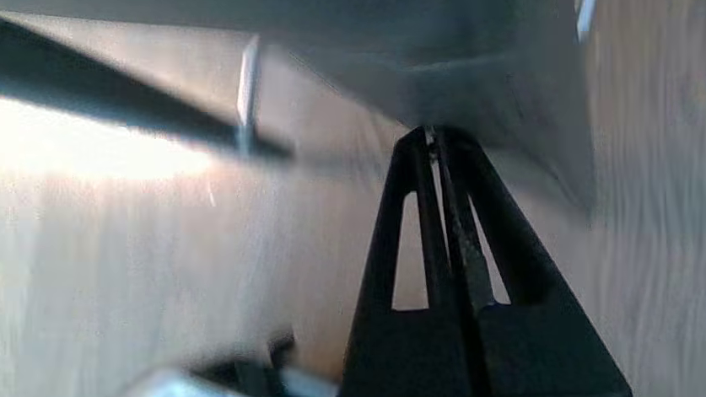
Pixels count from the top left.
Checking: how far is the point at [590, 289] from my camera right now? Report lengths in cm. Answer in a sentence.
From the viewpoint of this photo, the point at [590, 289] is 47.5 cm away.
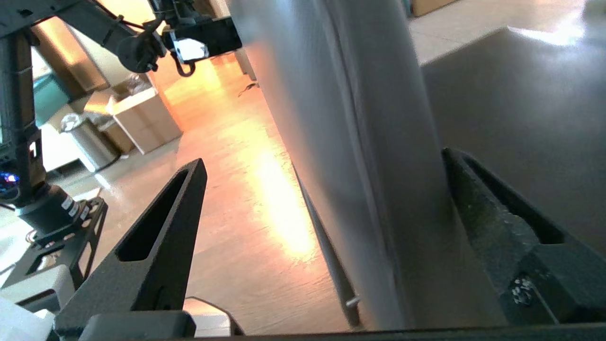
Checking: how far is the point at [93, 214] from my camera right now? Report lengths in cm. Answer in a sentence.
From the viewpoint of this photo, the point at [93, 214] is 70.0 cm away.
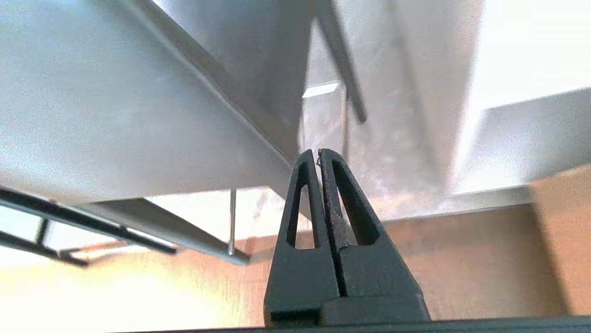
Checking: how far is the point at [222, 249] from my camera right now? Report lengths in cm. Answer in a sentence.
From the viewpoint of this photo, the point at [222, 249] is 70.1 cm away.
